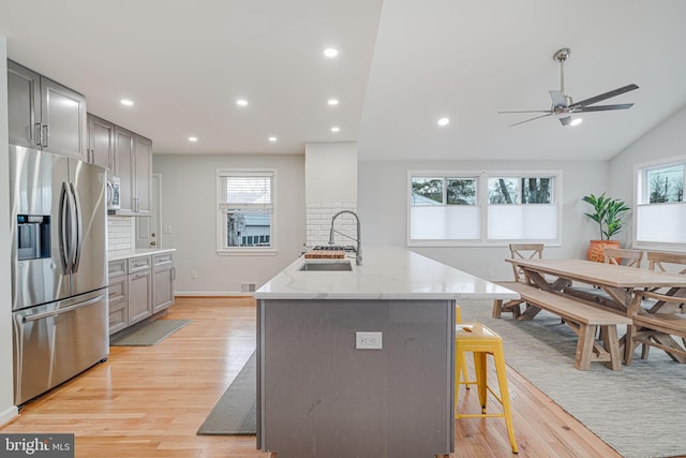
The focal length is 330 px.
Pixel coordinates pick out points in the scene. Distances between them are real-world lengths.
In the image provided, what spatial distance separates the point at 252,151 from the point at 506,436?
15.3 ft

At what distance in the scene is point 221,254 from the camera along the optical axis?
17.5ft

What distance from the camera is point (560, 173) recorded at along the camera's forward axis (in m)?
5.80

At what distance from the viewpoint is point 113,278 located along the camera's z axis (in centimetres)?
323

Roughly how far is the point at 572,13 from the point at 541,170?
3.04 meters

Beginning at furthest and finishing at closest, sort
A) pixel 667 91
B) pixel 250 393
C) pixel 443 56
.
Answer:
pixel 667 91, pixel 443 56, pixel 250 393

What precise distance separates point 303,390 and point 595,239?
6285 millimetres

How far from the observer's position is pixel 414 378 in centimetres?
153

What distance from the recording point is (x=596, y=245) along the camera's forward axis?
5.45 m

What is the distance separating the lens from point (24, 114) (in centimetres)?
231

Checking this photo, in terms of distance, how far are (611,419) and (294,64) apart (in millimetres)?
3108

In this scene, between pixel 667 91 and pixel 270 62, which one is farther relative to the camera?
pixel 667 91

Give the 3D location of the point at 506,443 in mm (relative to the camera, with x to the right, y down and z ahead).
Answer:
(890, 1168, 1790)

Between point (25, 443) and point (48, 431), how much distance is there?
118 millimetres

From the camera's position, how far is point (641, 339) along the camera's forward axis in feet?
8.85

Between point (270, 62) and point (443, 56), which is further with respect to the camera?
point (443, 56)

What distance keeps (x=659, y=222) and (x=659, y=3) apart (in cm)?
334

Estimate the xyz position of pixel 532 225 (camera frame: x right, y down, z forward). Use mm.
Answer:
(3364, -57, 5844)

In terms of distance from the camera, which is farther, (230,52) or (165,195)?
(165,195)

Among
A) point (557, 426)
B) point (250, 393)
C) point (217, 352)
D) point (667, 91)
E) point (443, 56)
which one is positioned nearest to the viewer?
point (557, 426)

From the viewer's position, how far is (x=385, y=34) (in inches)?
133

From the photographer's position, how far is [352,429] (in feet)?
5.00

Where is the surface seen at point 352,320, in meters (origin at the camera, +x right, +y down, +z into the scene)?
(0.04, 0.43, 1.54)
